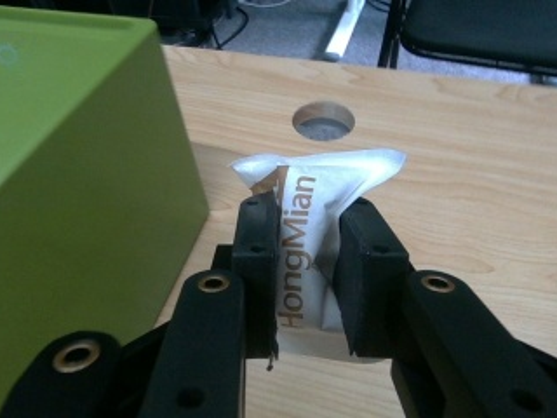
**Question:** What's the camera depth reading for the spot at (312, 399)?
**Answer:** 0.181 meters

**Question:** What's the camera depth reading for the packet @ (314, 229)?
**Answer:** 0.093 meters

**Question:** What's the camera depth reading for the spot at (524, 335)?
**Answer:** 0.196 meters

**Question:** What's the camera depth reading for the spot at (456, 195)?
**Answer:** 0.253 meters

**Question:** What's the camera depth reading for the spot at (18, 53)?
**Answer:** 0.151 meters

